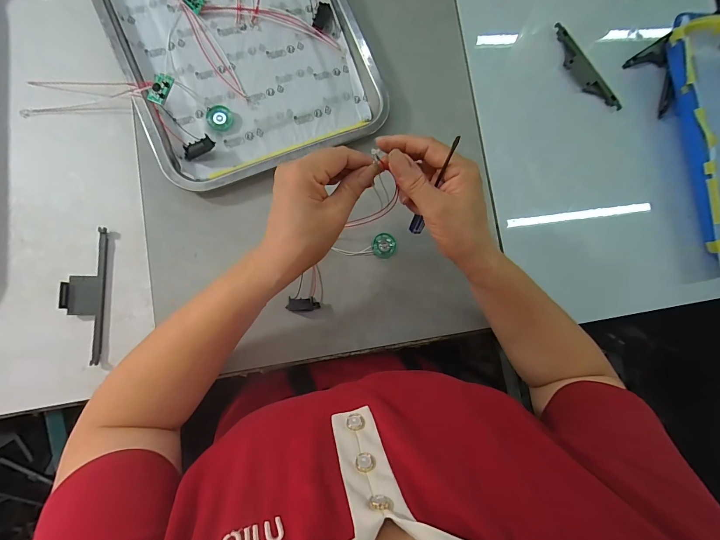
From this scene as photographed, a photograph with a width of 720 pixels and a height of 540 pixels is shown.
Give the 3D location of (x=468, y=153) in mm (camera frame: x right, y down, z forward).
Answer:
(135, -146, 427)

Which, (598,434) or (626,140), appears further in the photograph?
(626,140)

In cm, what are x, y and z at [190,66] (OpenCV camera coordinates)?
(-19.4, -23.3, 39.2)

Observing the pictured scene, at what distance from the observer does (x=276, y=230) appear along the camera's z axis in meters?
0.266

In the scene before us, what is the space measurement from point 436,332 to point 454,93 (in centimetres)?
29.2

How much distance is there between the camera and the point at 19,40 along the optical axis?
0.373 m

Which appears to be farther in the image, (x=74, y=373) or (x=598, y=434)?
(x=74, y=373)

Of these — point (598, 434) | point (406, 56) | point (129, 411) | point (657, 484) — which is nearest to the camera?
point (657, 484)

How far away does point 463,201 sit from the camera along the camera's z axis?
0.278 meters

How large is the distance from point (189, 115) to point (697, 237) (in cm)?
63.2

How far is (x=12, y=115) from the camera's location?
36.4cm

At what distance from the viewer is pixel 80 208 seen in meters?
0.363

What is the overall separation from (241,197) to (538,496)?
371 millimetres

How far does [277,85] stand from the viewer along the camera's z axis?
1.319ft

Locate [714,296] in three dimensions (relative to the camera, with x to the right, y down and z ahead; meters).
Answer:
(0.449, 0.033, 0.434)

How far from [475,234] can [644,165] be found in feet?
1.106

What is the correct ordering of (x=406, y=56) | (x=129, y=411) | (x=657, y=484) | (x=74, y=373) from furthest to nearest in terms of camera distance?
1. (x=406, y=56)
2. (x=74, y=373)
3. (x=129, y=411)
4. (x=657, y=484)

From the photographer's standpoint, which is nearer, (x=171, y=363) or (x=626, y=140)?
(x=171, y=363)

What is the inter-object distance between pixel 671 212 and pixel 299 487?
0.537 m

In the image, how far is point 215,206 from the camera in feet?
1.259

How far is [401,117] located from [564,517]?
1.303 feet

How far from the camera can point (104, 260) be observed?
0.359 m

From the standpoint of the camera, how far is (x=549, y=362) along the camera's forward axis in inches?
13.41
